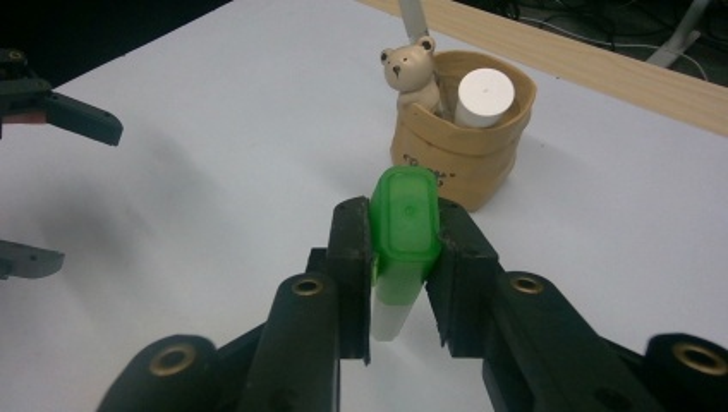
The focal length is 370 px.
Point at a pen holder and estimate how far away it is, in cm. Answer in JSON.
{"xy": [469, 155], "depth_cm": 21.0}
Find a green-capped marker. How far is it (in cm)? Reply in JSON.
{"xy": [402, 206], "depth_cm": 9.0}
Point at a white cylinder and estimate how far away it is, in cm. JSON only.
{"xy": [486, 91], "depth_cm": 18.4}
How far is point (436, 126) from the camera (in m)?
0.207
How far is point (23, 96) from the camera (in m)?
0.220
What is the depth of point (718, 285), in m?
0.208
